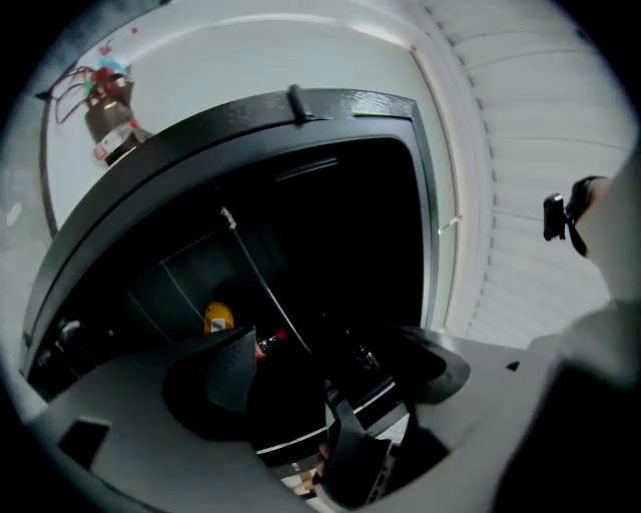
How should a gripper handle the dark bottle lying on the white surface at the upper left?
Grip it gently around its body and lift it slowly so that it doesn't roll away.
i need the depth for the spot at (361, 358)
22.6 centimetres
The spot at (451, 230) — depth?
126.8 centimetres
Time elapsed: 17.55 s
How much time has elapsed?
The elapsed time is 17.55 seconds.
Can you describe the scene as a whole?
A fisheye camera looks past a gripper into a dark compartment with a thick black rim, where a small yellow item and something red can be seen. A dark bottle with a label lies on a white surface at the upper left. Pale, curving panels fill the right side of the view.
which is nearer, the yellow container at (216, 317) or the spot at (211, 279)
the yellow container at (216, 317)
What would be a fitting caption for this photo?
A wide-angle view from a gripper reaching over a dark, open compartment.
